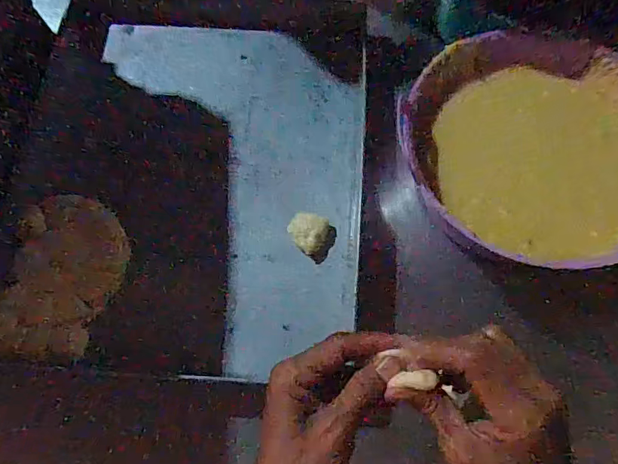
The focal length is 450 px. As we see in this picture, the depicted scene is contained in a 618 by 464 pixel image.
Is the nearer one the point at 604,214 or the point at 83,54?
the point at 604,214

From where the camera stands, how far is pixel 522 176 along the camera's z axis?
59.6 centimetres

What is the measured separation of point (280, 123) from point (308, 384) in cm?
40.2

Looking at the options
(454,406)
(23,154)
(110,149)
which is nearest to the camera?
(454,406)

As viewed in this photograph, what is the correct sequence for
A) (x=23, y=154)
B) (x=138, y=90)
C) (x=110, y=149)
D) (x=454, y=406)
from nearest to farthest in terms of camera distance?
(x=454, y=406) < (x=23, y=154) < (x=110, y=149) < (x=138, y=90)

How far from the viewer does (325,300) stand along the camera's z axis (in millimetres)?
535

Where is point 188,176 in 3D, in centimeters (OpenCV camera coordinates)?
(-15.1, -7.0, 56.7)

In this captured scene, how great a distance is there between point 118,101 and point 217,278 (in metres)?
0.273

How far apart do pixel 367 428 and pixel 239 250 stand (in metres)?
0.306

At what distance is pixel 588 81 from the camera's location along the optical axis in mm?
529

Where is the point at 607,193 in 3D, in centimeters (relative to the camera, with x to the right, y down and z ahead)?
(35.8, -4.6, 54.2)

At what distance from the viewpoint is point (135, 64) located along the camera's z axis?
0.635 meters

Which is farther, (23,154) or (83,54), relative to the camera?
(83,54)

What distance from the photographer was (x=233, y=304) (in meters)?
0.531

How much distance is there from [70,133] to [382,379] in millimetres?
457

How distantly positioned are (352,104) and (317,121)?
0.052 metres

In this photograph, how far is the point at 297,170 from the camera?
1.941 ft

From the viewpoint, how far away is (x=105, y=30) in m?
0.647

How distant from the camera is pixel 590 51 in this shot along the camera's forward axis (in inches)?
20.43

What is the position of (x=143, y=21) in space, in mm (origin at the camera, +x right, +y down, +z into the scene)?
(-243, -308, 665)

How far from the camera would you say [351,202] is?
22.38 inches

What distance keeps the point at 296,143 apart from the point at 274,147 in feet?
0.099

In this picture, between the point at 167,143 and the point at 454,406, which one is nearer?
the point at 454,406
